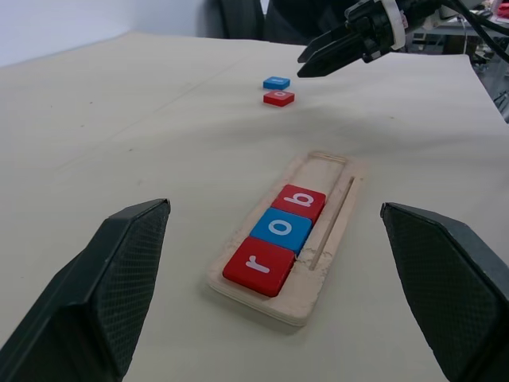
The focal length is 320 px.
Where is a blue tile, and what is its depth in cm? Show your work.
Location: (281, 228)
Edges: (260, 219), (306, 238)
Size in the image = √((306 - 260)² + (238 - 219)²) = 50 px
Real size ≈ 3.0 cm
Distance from the camera = focal length × real size / size in the image = 320 × 3.0 / 50 = 19.2 cm
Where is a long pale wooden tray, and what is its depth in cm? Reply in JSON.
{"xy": [335, 175], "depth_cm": 25.5}
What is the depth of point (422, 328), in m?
0.079
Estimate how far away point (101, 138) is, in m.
0.325
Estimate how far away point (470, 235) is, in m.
0.070
